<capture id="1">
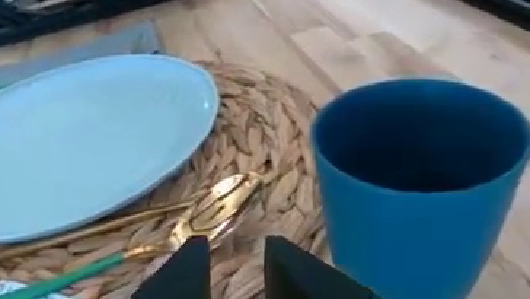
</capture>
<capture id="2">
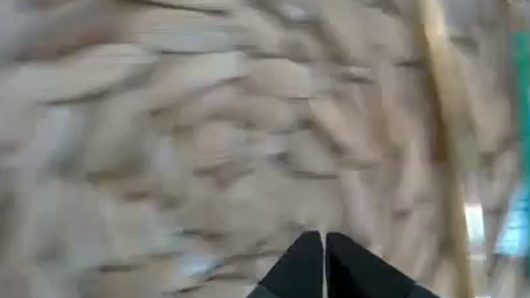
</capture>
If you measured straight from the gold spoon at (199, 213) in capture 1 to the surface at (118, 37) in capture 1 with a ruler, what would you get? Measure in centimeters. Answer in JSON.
{"result_cm": 36.0}
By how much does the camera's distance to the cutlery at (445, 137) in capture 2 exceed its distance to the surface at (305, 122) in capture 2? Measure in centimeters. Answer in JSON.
{"result_cm": 2.6}
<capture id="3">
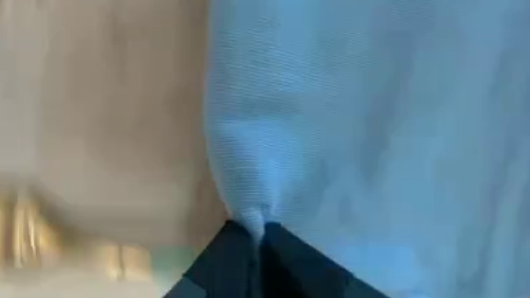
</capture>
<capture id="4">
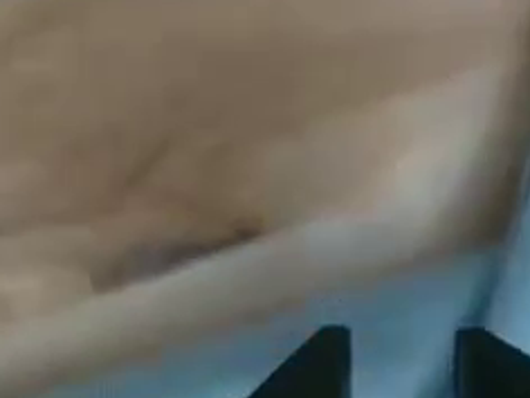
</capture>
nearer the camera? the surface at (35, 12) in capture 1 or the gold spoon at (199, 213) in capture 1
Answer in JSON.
{"result": "gold spoon at (199, 213) in capture 1"}
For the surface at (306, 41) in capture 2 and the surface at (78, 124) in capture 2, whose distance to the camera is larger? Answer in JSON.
{"result": "surface at (306, 41) in capture 2"}
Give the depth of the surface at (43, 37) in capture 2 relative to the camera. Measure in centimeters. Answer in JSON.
{"result_cm": 10.3}
